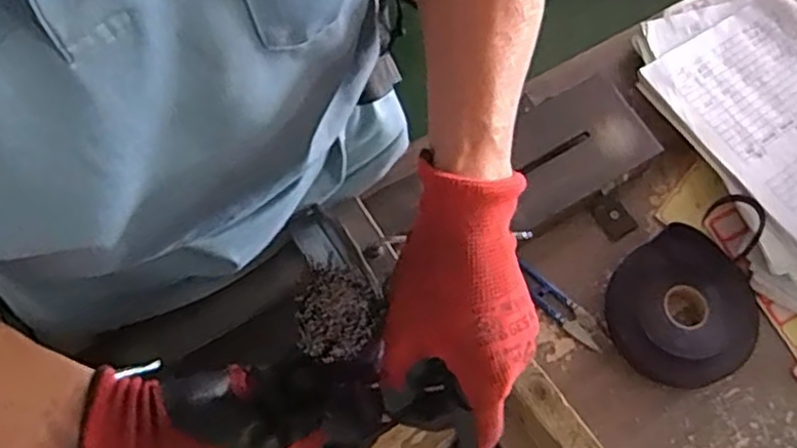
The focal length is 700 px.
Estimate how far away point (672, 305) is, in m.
0.64
